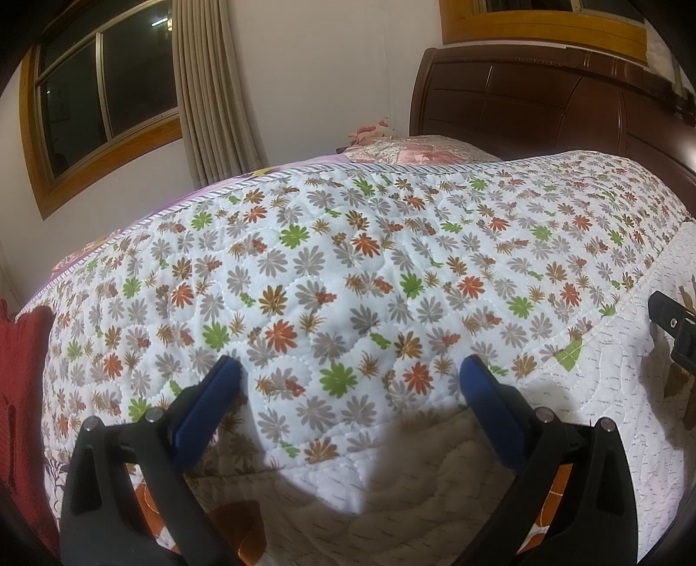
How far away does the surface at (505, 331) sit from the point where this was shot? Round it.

12 cm

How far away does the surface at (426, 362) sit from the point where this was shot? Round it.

11 cm

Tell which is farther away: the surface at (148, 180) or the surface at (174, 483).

the surface at (148, 180)

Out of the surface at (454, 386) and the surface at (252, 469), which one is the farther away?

the surface at (454, 386)

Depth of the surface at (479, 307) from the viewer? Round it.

13 cm

